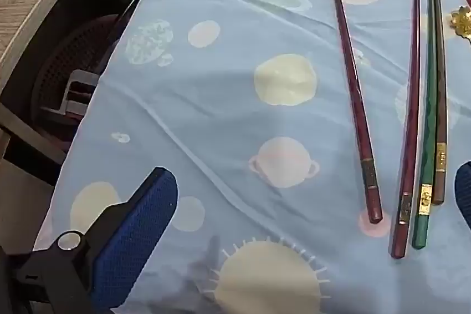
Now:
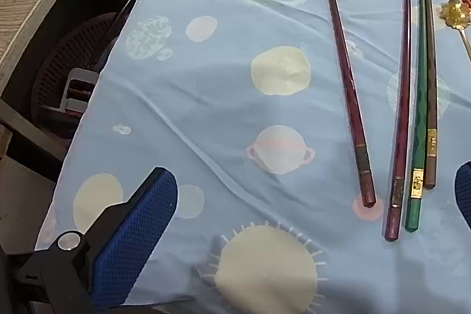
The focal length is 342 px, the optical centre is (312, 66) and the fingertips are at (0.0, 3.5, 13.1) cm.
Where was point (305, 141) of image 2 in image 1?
[309, 154]
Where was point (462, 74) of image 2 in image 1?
out of view
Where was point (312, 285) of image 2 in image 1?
[315, 303]
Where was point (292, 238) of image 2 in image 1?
[295, 254]
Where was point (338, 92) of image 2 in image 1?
[345, 104]
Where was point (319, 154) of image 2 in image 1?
[324, 168]
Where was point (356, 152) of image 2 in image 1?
[363, 166]
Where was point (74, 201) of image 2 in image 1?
[71, 209]
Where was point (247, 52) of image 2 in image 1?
[250, 59]
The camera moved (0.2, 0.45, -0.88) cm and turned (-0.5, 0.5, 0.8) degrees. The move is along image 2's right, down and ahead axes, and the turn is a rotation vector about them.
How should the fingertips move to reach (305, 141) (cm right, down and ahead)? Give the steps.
Match in image 1: (309, 154)
Lens distortion: small
Without the rotation = (309, 154) rotated by (0.5, -0.5, -0.8) degrees = (307, 151)
Shift in y = 151 − 141 = 10 px
Pixels from centre = 151 − 66 = 85 px
Depth = (focal length × move down − pixels from centre × move ahead) ÷ shift = (342 × 0.45 − 85 × (-0.88)) ÷ 10 = (153.9 − (-74.8)) ÷ 10 = 228.7 ÷ 10 = 22.9 cm
Right of the camera = (x − centre x) × depth ÷ focal length = (305 − 312) × 22.9 ÷ 342 = -0.5 cm
Down from the camera = (y − centre y) × depth ÷ focal length = (141 − 66) × 22.9 ÷ 342 = 5.0 cm
From the fingertips = (right, down, depth) − fingertips = (-0.5, 5.0, 22.9) − (0.0, 3.5, 13.1) = (-0.5, 1.5, 9.8) cm
Between the fingers? no
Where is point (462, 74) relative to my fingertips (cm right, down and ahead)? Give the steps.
Match in image 1: out of view, so can't triangulate
Depth by eye ≈ 24.2 cm
Right of the camera ≈ 11.3 cm
Down from the camera ≈ 0.6 cm
From the fingertips = (right, down, depth) − fingertips = (11.3, 0.6, 24.2) − (0.0, 3.5, 13.1) = (11.3, -2.9, 11.1) cm
Between the fingers? no
